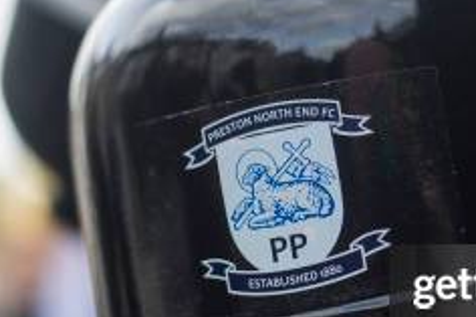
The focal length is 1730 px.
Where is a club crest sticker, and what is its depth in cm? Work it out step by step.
Location: (285, 196)
Endpoints: (271, 103), (297, 291)
Apparent span = sqrt((297 - 271)**2 + (291 - 103)**2) = 190 px
Physical span ~ 5.5 cm
Depth = focal length * physical span / apparent span = 1730 * 5.5 / 190 = 50.1 cm
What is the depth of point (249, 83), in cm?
50.8
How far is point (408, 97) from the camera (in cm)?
50.0
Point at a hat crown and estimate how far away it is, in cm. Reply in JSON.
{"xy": [388, 136], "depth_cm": 50.0}
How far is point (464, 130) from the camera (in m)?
0.50
